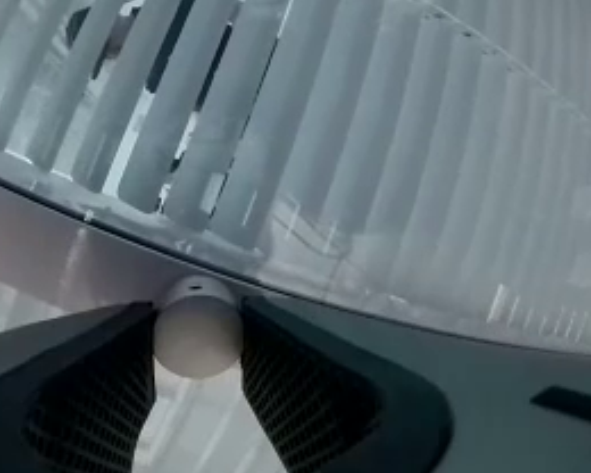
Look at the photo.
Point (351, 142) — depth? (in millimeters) 150 millimetres
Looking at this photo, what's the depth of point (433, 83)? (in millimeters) 162 millimetres
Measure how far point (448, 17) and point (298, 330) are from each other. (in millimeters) 174 millimetres
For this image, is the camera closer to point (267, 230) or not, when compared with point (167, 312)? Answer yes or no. no
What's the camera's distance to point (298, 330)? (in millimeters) 92 millimetres
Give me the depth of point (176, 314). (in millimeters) 102 millimetres
